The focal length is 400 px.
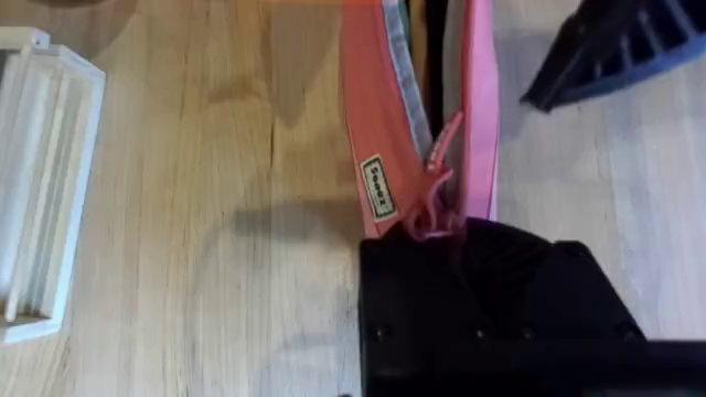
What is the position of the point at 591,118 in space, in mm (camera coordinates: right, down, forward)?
(165, -58, 275)

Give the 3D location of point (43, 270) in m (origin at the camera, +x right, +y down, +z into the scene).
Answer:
(-0.205, 0.046, 0.269)

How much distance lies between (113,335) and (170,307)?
43 millimetres

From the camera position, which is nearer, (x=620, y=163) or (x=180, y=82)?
(x=620, y=163)

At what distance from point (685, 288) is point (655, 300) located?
0.068ft

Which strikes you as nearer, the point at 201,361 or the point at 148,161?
the point at 201,361

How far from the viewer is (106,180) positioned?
0.285 meters

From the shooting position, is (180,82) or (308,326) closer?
(308,326)

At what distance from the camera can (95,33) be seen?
0.301 m

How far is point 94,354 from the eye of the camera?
0.269 metres

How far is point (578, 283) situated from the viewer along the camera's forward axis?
0.144m

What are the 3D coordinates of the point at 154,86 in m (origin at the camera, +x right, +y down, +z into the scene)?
(-0.142, -0.085, 0.293)

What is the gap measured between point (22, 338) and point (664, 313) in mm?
400

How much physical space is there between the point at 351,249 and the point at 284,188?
0.063m

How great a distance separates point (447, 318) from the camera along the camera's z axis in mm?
133

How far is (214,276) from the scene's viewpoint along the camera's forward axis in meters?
0.272

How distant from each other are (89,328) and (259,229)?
0.132m

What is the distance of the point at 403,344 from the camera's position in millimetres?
122

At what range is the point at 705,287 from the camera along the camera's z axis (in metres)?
0.256

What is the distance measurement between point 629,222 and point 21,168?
39.8 centimetres

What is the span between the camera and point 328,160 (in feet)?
0.916
